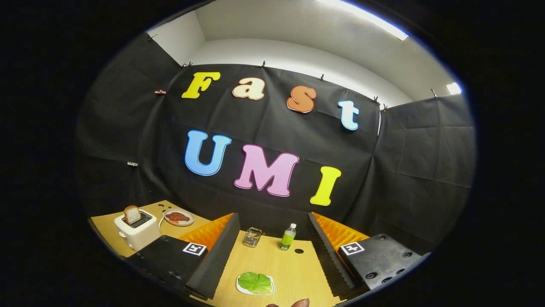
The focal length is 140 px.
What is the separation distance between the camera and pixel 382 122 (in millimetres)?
887

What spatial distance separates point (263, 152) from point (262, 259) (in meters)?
0.679

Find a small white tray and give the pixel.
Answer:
(240, 288)

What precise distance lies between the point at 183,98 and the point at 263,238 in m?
1.290

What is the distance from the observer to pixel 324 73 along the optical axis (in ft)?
3.138

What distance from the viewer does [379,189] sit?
753 mm

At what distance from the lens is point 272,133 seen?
843mm

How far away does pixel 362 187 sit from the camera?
85.0 cm

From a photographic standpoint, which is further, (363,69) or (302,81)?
(363,69)

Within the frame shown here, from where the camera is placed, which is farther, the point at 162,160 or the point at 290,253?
the point at 162,160

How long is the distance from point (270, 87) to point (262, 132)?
1.271ft

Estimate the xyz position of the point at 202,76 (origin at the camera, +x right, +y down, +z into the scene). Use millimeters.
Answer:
(-628, -792, 852)

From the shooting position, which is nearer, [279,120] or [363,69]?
[279,120]

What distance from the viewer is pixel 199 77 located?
0.850m

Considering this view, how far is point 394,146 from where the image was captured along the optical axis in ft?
2.386

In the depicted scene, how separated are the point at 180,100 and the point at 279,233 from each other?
4.493ft

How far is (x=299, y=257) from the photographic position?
533 millimetres

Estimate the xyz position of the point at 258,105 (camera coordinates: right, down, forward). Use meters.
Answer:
(-0.118, -0.402, 0.850)
